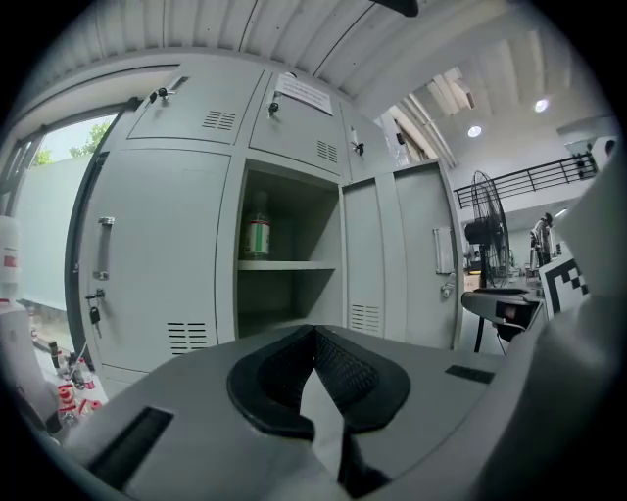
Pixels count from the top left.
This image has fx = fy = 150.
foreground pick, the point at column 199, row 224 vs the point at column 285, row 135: the point at column 199, row 224
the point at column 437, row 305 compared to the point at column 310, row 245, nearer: the point at column 437, row 305
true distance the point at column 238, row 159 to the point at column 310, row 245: 14.6 inches
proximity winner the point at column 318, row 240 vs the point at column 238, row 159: the point at column 238, row 159
